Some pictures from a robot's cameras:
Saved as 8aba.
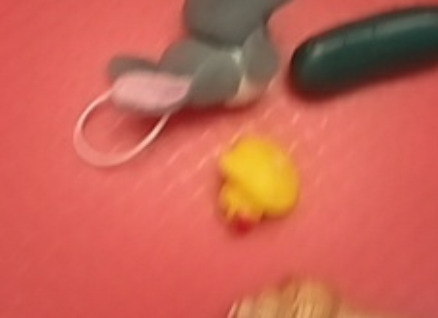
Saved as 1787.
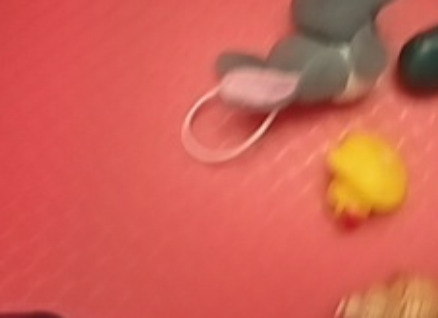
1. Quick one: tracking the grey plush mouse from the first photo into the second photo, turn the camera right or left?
right
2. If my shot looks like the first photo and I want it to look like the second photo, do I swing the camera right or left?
left
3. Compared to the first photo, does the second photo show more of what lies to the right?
no
